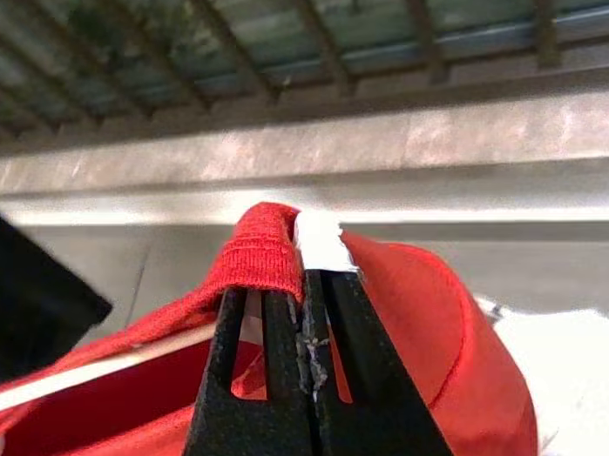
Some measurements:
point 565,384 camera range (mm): 491
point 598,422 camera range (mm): 444
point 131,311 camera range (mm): 1246
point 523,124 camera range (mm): 688
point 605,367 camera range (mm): 477
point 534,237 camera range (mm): 912
